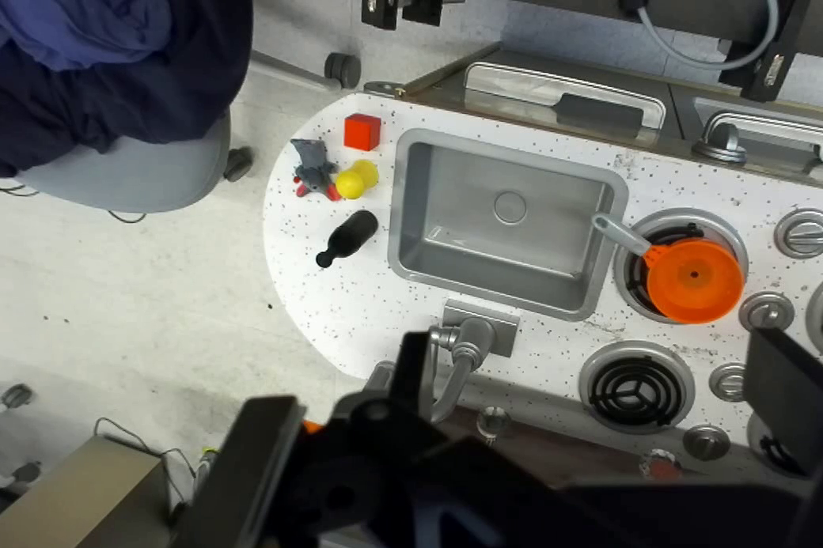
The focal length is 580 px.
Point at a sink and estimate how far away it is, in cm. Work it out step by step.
Position in the image: (494, 223)
Edges: (392, 201), (612, 250)
Apparent span = sqrt((612 - 392)^2 + (250 - 201)^2) = 225 px
True span ≈ 25.1 cm
Distance from the camera = focal length * true span / apparent span = 580 * 25.1 / 225 = 64.7 cm
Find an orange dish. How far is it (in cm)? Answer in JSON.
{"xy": [688, 276], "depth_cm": 59.3}
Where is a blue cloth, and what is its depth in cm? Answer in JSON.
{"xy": [115, 80], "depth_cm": 69.7}
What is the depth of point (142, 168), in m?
0.82
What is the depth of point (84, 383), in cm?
177.7
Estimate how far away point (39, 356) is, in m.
1.77
